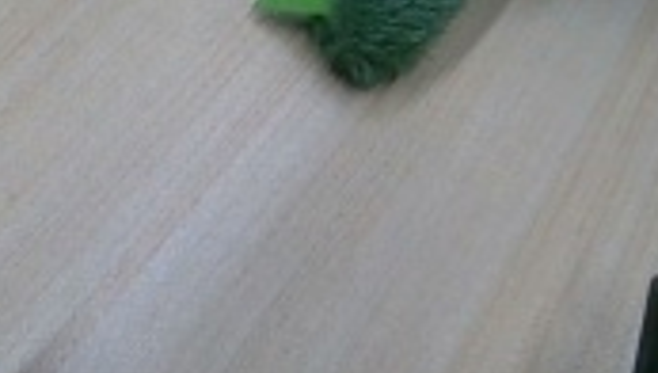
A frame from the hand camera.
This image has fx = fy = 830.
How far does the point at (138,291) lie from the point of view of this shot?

110 millimeters or so.

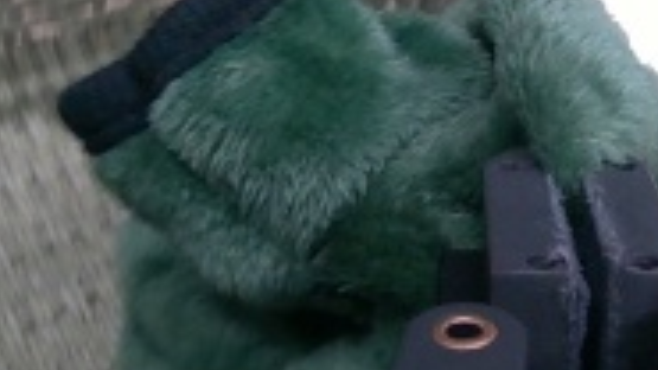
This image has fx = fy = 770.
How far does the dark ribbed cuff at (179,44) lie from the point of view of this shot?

130 millimeters or so.

